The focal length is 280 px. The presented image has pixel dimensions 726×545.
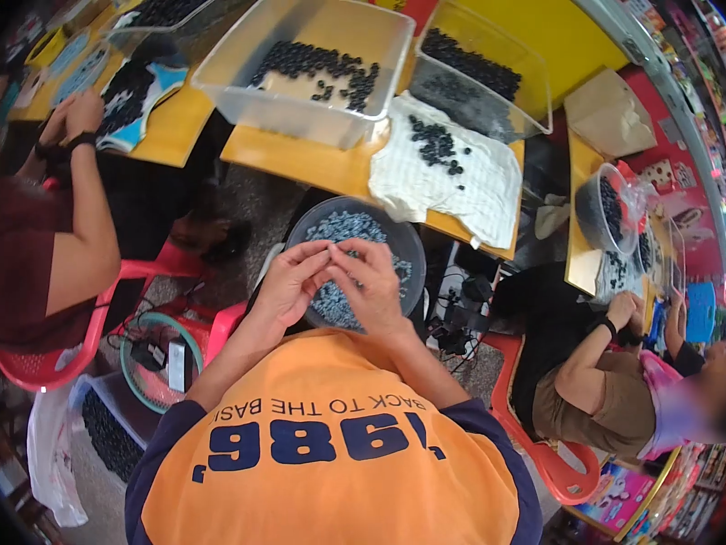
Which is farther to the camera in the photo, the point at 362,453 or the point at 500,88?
the point at 500,88

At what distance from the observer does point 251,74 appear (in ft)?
1.40

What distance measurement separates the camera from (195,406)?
27.7 centimetres

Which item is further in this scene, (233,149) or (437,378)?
(233,149)

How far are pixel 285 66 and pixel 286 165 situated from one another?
0.24m

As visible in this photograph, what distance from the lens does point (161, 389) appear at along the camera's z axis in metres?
0.54

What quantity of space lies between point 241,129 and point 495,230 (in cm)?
51.9

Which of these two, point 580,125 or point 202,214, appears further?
point 202,214

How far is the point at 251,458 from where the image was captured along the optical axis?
0.587 feet

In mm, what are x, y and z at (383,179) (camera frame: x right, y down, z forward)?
(36, -162, 470)

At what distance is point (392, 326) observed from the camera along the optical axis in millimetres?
354

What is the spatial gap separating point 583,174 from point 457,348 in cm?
63.1

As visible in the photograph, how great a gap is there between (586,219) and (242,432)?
2.489 ft

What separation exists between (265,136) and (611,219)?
866 millimetres

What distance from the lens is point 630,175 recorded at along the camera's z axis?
535 millimetres

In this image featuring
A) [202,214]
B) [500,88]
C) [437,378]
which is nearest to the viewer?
[437,378]

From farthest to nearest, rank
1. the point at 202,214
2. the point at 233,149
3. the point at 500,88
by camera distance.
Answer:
1. the point at 202,214
2. the point at 500,88
3. the point at 233,149

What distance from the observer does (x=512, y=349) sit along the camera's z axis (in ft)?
2.50

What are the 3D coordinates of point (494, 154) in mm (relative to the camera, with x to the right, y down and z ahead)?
(284, -256, 521)

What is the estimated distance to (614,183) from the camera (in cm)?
54.3

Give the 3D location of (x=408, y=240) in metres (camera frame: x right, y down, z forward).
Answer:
(0.081, -0.058, 0.495)

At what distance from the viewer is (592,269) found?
1.753 ft

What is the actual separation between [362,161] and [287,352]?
336mm
